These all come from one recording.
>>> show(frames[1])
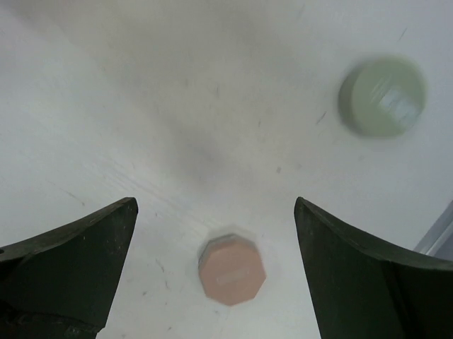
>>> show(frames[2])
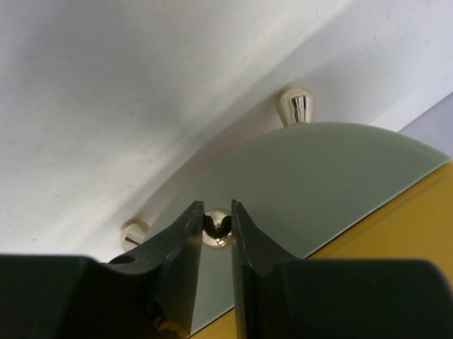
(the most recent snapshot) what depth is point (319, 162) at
I'd say 15.3cm.

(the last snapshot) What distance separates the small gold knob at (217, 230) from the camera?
I'd say 14.4cm.

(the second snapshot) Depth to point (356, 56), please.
Point (356, 56) sits about 20.2cm away.

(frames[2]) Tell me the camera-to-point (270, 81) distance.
About 17.4cm.

